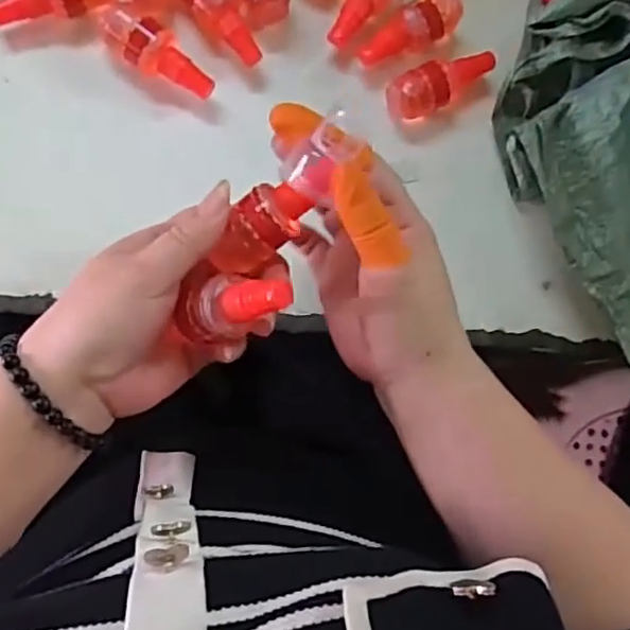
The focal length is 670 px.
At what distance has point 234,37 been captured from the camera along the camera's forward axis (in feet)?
1.398

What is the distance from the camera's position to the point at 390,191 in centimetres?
34.2

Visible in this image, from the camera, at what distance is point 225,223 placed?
0.314 meters

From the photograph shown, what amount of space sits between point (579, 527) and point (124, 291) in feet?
0.844

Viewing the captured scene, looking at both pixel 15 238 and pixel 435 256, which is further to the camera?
pixel 15 238

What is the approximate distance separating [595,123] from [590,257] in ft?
0.286

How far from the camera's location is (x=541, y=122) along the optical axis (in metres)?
0.439

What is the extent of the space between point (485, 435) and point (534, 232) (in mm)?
186

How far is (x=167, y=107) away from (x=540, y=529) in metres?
0.334

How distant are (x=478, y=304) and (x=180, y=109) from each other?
0.237m

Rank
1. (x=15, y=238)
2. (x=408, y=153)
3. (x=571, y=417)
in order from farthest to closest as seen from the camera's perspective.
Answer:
(x=571, y=417)
(x=408, y=153)
(x=15, y=238)

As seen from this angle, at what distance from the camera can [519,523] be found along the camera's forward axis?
0.342 meters

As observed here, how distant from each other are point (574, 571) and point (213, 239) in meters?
0.242

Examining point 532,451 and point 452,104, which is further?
point 452,104

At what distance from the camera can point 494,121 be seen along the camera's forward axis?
1.522ft

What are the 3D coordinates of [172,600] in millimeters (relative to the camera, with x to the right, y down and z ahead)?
(-52, 105, 248)

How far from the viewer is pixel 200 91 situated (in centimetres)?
42.7

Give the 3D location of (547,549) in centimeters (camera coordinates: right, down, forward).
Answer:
(11.7, 11.8, 34.0)

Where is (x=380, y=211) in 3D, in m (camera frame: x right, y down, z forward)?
(0.030, -0.047, 0.310)

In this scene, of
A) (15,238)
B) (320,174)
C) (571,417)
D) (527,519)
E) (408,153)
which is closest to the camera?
(320,174)

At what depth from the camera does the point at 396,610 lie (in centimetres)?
23.8

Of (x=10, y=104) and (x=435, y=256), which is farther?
(x=10, y=104)

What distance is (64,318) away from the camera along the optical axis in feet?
1.004
